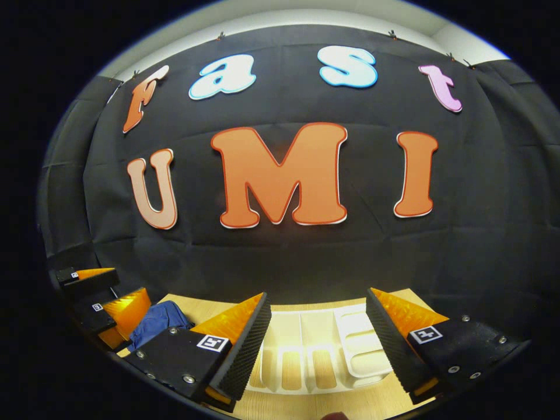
> How far off is the spot at pixel 272,292 from whoever took this picture? Use centimetres.
about 59.6cm
> Could you estimate how far the spot at pixel 418,231 is from the camera? Use centimetres.
about 46.4cm
> The spot at pixel 418,179 or the spot at pixel 235,265, farther from camera?
the spot at pixel 235,265
> Tell me the distance from the viewpoint to the spot at pixel 354,237. Use centimetres.
about 49.5cm
> Please report the distance between the lens and the spot at pixel 375,109. Use centimetres.
about 38.9cm
> Find the depth of the spot at pixel 338,139. Use centimetres.
about 41.8cm
